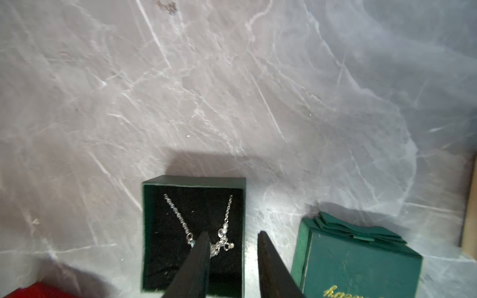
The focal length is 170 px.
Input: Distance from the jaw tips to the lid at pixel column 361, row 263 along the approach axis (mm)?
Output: 17 millimetres.
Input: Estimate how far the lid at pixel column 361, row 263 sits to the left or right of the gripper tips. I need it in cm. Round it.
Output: Right 10 centimetres.
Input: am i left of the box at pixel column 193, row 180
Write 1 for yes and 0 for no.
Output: 0
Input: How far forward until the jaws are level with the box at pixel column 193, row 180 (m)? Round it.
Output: 0.06 metres.
